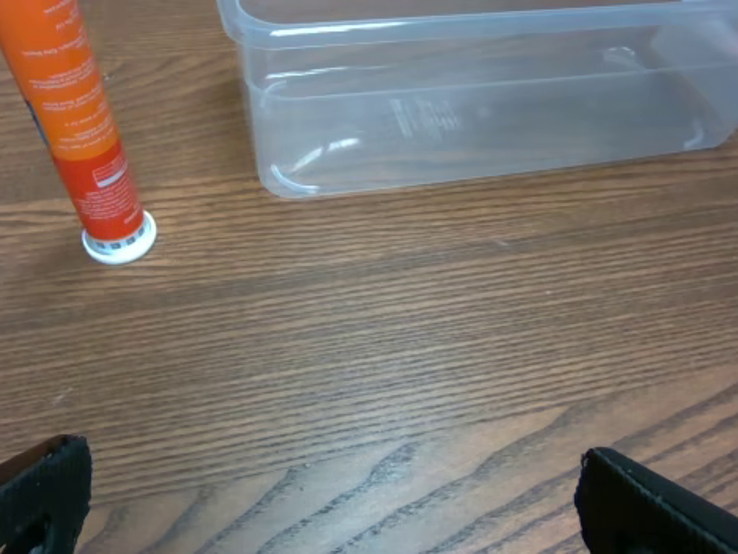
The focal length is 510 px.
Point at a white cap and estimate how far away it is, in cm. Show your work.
Position in the image: (115, 252)
Endpoints: (89, 251), (156, 231)
Size in the image = sqrt((156 - 89)^2 + (251 - 231)^2) = 70 px
Physical size: about 3.2 cm
Depth = focal length * physical size / size in the image = 510 * 3.2 / 70 = 23.3 cm
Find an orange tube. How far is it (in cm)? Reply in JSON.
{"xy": [38, 25], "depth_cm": 15.5}
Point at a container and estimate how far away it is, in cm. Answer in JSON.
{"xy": [409, 92], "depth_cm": 22.3}
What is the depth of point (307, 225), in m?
0.262
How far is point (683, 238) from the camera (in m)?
0.271
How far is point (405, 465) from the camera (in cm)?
19.6
